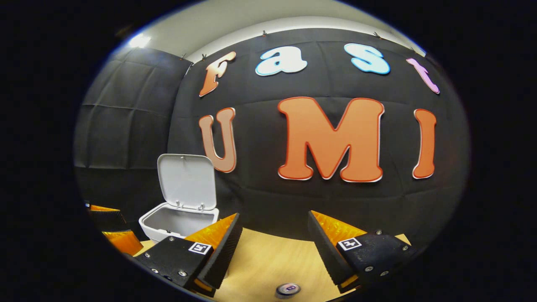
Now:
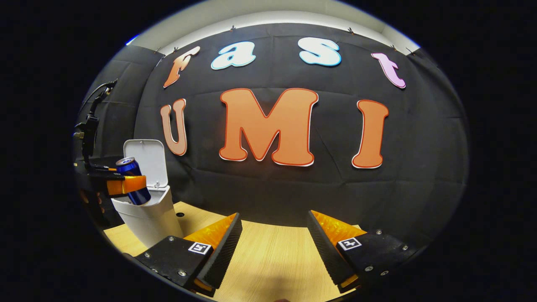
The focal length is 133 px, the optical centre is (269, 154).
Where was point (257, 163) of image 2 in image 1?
[323, 182]
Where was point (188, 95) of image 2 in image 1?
[233, 104]
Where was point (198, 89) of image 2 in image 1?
[245, 98]
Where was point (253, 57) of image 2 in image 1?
[304, 62]
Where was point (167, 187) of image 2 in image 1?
[214, 210]
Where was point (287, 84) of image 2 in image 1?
[350, 94]
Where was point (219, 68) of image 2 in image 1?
[267, 74]
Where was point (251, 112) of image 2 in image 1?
[317, 124]
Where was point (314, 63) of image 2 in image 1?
[369, 71]
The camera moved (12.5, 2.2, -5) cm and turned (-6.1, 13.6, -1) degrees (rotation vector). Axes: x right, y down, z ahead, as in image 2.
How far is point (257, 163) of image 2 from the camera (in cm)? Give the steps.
Same point in image 1: (323, 182)
Lens distortion: too large to triangulate
Depth ≈ 48.6 cm
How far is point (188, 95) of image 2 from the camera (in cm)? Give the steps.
Same point in image 1: (233, 104)
Lens distortion: too large to triangulate
Depth ≈ 50.5 cm
